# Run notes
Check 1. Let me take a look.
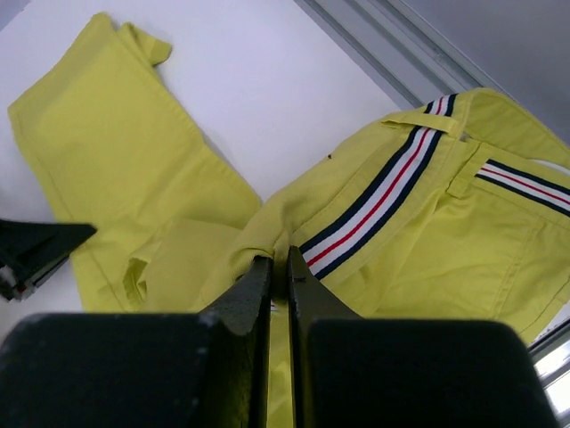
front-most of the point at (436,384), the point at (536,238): the point at (436,384)
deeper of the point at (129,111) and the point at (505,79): the point at (129,111)
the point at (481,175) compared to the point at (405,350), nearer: the point at (405,350)
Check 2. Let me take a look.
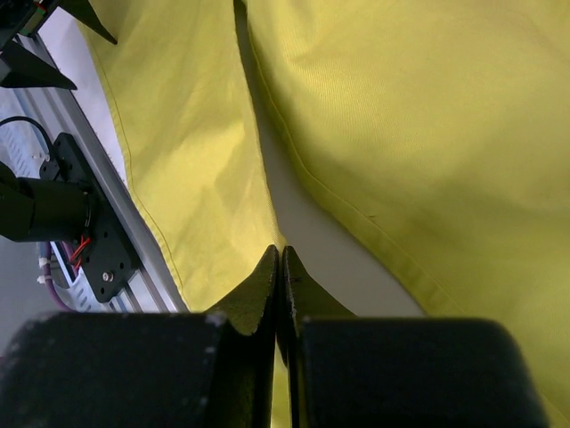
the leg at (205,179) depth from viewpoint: 0.27 m
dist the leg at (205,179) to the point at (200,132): 0.04 m
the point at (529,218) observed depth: 0.15 m
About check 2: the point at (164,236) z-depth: 0.32 m
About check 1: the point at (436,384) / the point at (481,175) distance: 0.32 m
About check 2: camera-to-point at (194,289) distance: 0.28 m
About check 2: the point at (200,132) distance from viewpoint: 0.28 m
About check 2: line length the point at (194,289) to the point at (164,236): 0.07 m
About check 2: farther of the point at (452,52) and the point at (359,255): the point at (359,255)
